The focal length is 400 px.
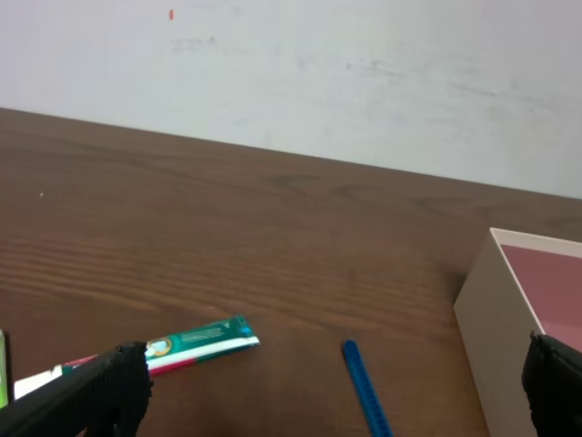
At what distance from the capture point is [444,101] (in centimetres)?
54.8

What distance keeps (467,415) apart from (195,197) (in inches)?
13.79

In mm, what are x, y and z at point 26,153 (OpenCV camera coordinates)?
(-316, -78, 504)

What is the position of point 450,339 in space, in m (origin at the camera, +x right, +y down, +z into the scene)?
(0.136, 0.103, 0.323)

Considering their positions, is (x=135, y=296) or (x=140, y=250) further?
(x=140, y=250)

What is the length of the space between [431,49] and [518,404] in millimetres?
449

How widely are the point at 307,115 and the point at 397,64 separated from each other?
144 mm

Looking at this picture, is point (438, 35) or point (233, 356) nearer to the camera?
point (233, 356)

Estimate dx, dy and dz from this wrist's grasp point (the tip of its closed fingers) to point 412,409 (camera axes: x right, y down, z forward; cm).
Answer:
(7.6, 9.9, 17.1)

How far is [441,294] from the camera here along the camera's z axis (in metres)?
0.372

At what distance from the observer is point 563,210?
56.5 centimetres

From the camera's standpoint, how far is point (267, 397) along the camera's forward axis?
264 millimetres

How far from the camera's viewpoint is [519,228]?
1.644 feet

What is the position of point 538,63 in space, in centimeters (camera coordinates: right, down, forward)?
(34.2, -21.4, 50.9)

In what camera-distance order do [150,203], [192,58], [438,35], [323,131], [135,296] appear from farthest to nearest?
[323,131], [192,58], [438,35], [150,203], [135,296]

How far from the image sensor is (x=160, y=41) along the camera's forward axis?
0.539 m

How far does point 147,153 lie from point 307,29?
0.878 feet

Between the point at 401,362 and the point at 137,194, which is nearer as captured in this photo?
the point at 401,362

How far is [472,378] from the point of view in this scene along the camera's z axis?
0.954ft

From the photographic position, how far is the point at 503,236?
12.04 inches

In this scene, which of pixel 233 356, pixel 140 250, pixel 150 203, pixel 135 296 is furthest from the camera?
pixel 150 203

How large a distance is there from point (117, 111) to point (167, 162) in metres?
0.138

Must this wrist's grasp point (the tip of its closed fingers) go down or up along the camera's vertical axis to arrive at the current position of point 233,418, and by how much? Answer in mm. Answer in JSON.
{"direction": "down", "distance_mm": 91}

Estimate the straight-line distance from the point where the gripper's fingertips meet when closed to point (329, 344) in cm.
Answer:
22.3

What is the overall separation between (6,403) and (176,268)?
149 mm

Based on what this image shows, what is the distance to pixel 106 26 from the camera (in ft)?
1.751

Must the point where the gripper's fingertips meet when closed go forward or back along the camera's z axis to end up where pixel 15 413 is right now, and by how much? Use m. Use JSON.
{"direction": "back", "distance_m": 0.028}
